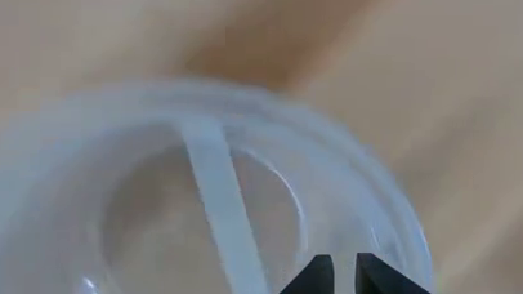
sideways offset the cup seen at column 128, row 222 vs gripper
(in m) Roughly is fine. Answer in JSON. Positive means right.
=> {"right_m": -0.07}
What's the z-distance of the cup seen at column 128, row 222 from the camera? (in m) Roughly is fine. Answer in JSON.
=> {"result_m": 0.13}
